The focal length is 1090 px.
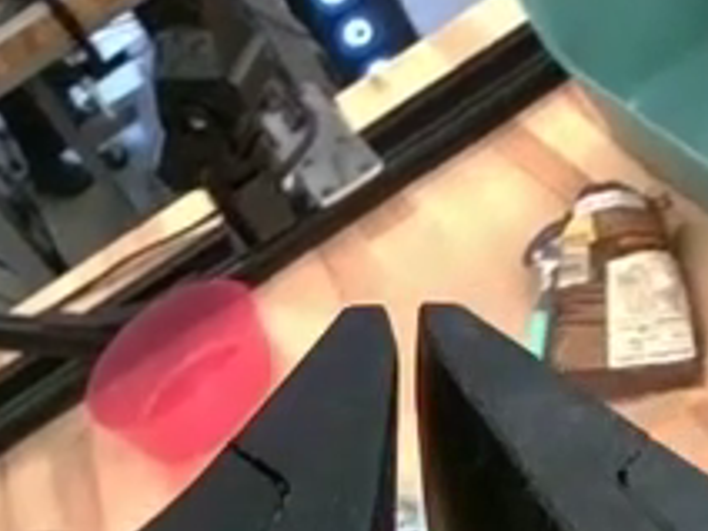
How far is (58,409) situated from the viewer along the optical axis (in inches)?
29.71

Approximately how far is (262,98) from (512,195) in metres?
0.171

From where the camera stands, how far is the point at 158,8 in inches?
25.77

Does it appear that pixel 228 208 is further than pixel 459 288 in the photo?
Yes

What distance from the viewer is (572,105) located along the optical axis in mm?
725

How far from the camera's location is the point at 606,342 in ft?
1.762

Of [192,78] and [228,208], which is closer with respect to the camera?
[192,78]

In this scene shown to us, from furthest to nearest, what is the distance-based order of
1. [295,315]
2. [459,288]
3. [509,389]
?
1. [295,315]
2. [459,288]
3. [509,389]

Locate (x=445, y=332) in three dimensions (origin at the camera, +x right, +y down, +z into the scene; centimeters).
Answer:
(0.8, 0.6, 9.9)

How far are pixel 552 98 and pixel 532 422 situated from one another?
68.7cm

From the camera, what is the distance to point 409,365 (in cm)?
61.5

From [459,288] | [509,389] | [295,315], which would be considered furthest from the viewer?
[295,315]

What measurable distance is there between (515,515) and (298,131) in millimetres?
688

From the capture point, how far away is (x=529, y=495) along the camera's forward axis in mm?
72

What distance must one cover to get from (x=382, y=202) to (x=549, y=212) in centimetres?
13.8

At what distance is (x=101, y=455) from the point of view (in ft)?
2.279

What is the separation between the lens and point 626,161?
65.2cm

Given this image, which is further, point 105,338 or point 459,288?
point 105,338

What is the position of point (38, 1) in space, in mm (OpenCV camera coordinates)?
(-491, -411, 1651)

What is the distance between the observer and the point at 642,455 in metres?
0.075

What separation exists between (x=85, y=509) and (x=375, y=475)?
0.626 meters

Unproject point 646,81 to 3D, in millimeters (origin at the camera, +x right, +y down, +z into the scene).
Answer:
(185, -117, 688)

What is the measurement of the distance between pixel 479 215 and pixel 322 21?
1752 mm
